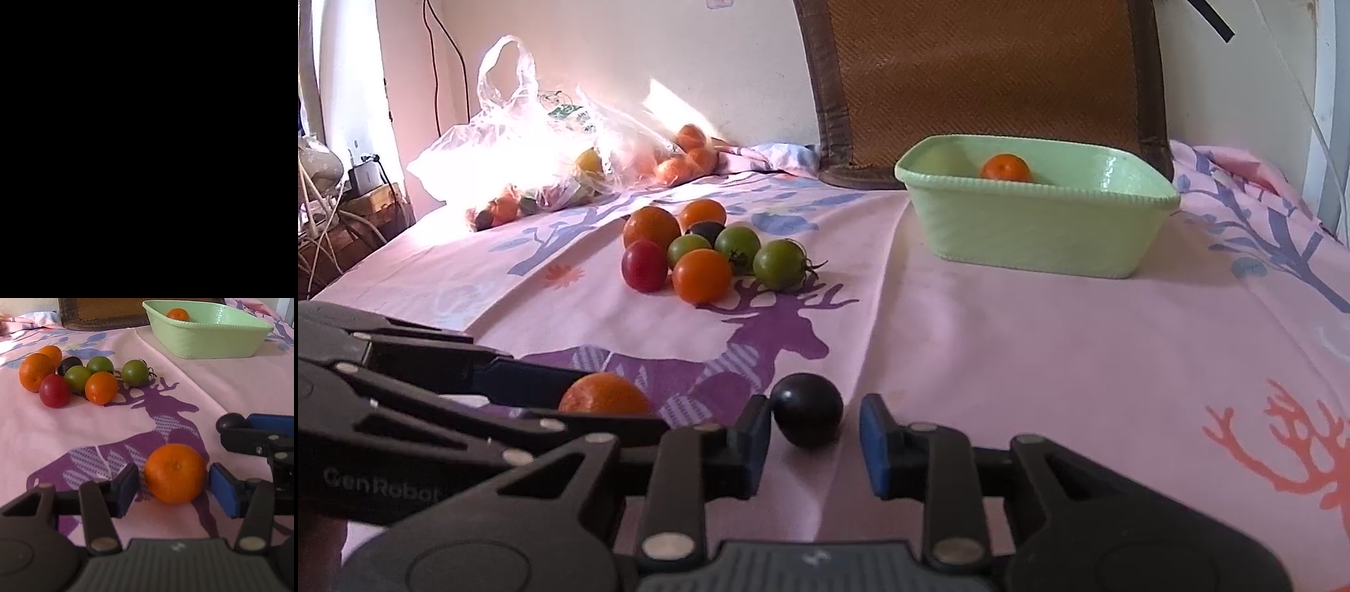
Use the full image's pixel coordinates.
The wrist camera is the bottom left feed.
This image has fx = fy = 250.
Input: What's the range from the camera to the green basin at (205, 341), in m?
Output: 0.31 m or so.
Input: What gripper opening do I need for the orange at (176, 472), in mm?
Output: I'd say 37 mm.
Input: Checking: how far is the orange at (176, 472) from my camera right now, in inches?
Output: 5 in or so.
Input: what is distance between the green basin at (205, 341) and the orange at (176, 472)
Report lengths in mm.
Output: Approximately 219 mm.
